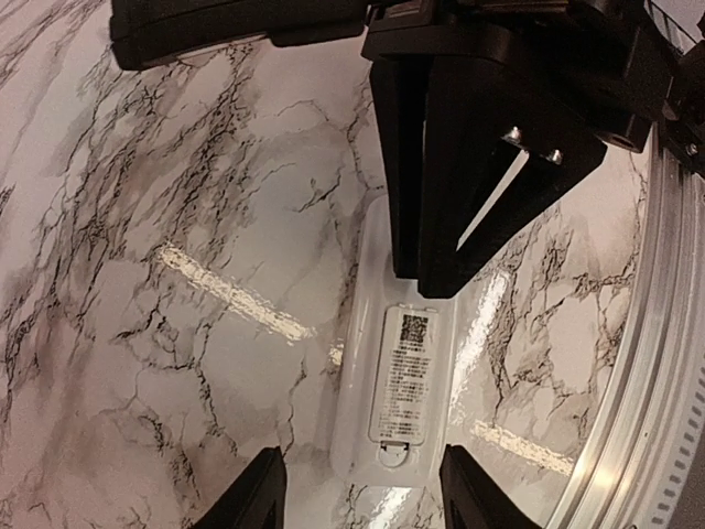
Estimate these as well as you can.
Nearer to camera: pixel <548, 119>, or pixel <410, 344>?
pixel <548, 119>
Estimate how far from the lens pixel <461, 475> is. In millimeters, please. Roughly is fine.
~73mm
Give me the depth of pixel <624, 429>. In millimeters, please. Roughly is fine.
~177mm
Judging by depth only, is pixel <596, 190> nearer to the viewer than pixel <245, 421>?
nope
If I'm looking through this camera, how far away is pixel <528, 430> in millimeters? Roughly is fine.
~171mm
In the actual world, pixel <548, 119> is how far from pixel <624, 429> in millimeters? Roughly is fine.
~202mm
